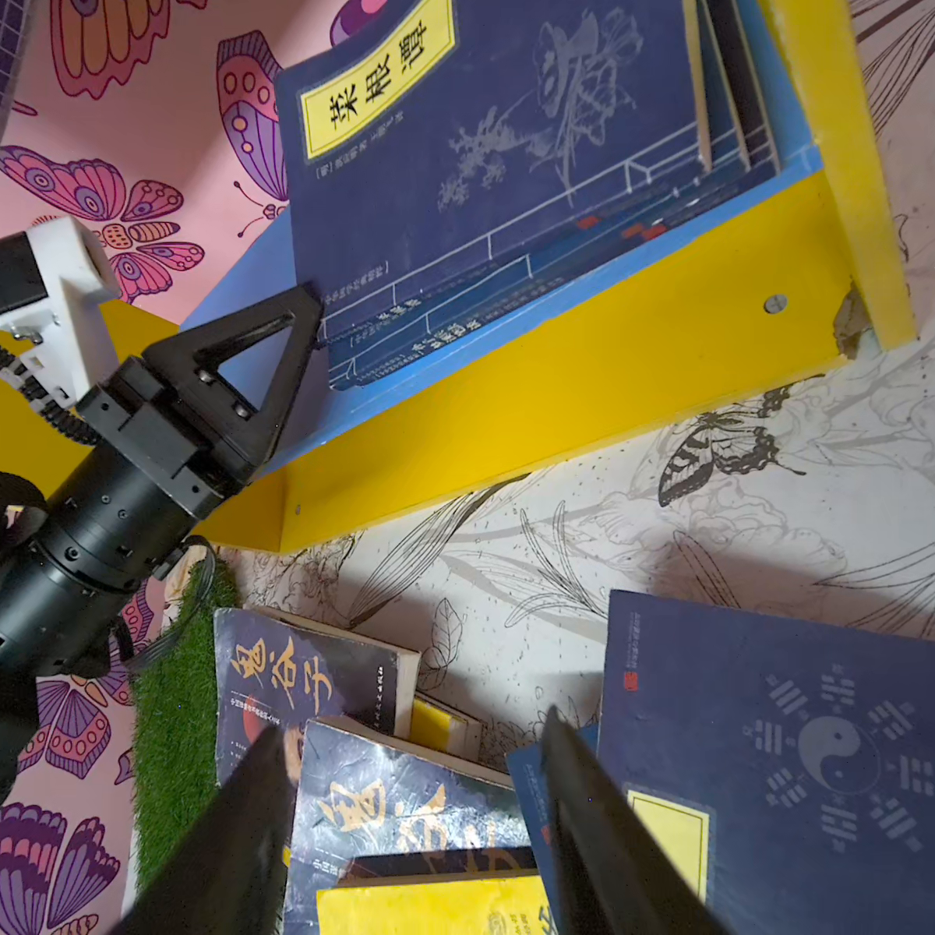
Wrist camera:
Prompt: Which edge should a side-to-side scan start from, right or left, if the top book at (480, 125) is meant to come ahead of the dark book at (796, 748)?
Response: left

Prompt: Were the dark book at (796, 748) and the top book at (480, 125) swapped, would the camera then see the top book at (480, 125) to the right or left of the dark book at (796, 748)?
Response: right

